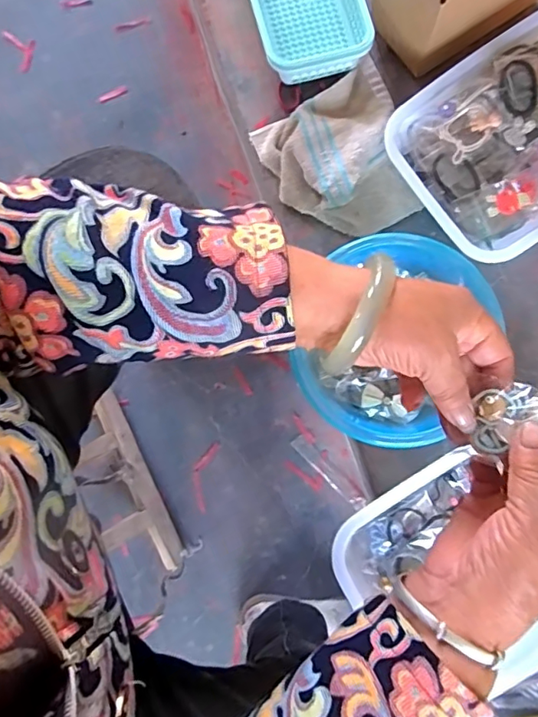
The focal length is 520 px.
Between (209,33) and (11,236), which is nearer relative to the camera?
(11,236)

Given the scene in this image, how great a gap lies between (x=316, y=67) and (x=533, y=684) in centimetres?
71.5

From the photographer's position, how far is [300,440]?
2.639 feet

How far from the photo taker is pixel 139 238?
0.918 feet

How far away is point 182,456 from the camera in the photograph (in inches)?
31.98

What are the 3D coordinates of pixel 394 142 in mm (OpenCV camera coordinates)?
(142, -245, 558)

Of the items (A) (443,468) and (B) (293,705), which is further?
(A) (443,468)

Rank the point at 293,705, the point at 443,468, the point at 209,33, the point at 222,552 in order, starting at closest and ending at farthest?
the point at 293,705
the point at 443,468
the point at 209,33
the point at 222,552

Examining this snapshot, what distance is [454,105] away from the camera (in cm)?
53.8

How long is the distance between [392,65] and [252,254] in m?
0.512

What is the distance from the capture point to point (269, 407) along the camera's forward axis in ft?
2.650

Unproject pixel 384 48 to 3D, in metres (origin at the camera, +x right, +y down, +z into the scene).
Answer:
(0.146, -0.391, 0.615)

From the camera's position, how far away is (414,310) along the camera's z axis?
0.883ft

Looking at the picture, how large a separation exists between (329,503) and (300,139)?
520 millimetres

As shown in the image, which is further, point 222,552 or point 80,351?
point 222,552

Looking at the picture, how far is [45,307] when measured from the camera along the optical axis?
283 mm

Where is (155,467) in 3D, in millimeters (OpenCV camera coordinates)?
(-171, 163, 814)

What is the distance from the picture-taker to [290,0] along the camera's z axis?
2.091 feet

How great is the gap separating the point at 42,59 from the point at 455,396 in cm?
92.4

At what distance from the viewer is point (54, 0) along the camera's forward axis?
86.3 centimetres

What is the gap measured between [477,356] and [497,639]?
0.147 metres

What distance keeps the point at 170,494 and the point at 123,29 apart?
30.50 inches

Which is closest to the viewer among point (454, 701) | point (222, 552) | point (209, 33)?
point (454, 701)
